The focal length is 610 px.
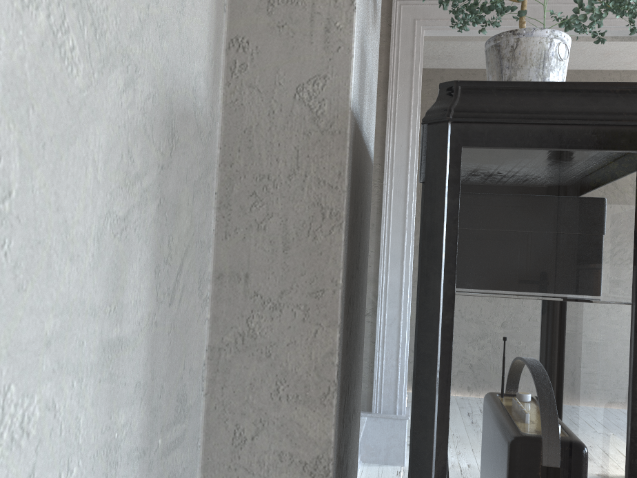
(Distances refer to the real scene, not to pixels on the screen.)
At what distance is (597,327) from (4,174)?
67cm

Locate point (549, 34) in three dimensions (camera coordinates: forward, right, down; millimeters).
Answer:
(977, 370, -327)

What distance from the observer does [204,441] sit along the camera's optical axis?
895 millimetres

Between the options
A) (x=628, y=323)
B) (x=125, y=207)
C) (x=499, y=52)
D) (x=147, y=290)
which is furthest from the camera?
(x=499, y=52)

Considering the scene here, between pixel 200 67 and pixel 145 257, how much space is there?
0.29 meters

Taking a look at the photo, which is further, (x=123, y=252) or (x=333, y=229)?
(x=333, y=229)

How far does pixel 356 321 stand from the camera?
111 centimetres

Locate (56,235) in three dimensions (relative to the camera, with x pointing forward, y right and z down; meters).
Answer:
(0.52, -0.22, 0.00)

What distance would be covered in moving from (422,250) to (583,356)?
24 centimetres

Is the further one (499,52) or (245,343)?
(499,52)

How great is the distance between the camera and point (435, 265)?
31.2 inches

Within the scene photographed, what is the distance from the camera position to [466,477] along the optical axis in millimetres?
774

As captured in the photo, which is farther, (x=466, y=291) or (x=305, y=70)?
(x=305, y=70)

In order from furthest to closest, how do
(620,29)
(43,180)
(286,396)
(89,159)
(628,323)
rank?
1. (620,29)
2. (286,396)
3. (628,323)
4. (89,159)
5. (43,180)

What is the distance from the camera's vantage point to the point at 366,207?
3.99ft

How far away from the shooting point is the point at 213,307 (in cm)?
90

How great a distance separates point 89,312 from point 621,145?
0.65 m

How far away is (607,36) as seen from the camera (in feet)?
12.6

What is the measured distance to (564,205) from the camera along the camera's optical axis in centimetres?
77

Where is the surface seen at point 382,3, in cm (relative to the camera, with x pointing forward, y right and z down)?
(399, 42, -153)

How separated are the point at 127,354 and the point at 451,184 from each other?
446 millimetres

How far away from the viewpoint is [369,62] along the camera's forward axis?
44.9 inches

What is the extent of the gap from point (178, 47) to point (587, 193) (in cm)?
54
